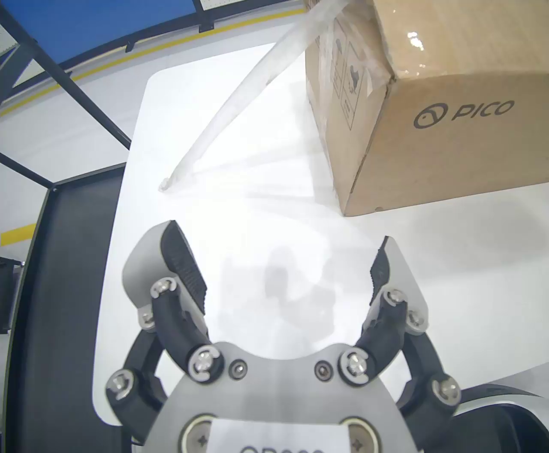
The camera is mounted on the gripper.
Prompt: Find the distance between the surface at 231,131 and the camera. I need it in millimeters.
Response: 325 millimeters

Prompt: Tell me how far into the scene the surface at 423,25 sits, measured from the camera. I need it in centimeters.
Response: 11.4 centimeters

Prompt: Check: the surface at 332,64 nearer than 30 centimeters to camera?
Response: yes

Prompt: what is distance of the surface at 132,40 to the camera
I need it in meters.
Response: 1.709 meters

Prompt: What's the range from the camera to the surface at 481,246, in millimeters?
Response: 211 millimeters

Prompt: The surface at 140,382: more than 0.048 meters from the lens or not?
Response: yes

